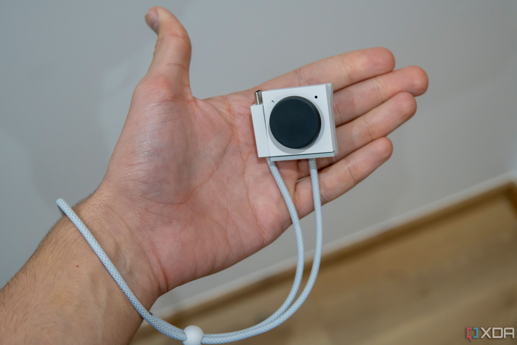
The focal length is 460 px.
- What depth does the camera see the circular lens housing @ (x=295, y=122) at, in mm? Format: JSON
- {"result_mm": 222}
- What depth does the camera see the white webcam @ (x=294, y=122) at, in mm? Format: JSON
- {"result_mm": 222}
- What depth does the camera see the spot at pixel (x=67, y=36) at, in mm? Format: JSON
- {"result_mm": 247}
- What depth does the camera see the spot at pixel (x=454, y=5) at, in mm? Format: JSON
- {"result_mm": 299}
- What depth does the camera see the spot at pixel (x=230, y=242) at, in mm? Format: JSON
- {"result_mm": 244}
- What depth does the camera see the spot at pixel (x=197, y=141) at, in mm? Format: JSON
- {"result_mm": 240}
